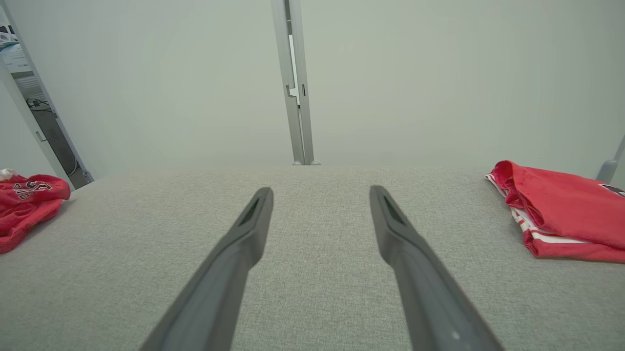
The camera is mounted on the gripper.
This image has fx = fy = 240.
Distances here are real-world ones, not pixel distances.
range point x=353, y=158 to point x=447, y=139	29.9 cm
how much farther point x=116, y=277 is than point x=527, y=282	5.4 cm
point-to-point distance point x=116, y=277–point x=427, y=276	35.6 cm
